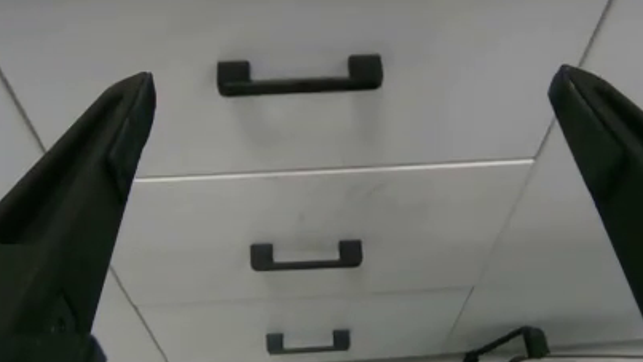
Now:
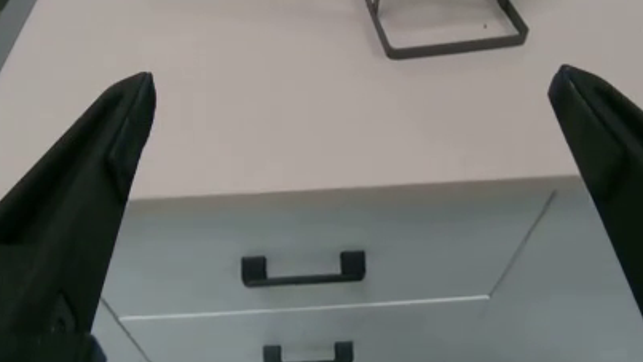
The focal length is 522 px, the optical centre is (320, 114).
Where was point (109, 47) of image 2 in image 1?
out of view
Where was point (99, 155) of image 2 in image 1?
on the gripper
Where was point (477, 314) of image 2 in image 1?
[521, 188]
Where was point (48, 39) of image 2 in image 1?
out of view
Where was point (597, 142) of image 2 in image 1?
on the gripper
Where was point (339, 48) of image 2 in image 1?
out of view
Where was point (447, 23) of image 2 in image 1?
out of view
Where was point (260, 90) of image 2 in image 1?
out of view
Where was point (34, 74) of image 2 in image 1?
out of view
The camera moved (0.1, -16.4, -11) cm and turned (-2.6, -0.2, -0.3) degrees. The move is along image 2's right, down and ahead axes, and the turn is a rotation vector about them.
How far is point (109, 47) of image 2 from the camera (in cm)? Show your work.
Match in image 1: out of view, so can't triangulate
Depth ≈ 40.2 cm
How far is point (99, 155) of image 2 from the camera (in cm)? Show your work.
Match in image 1: it moves with the camera, so can't triangulate
Depth ≈ 9.6 cm
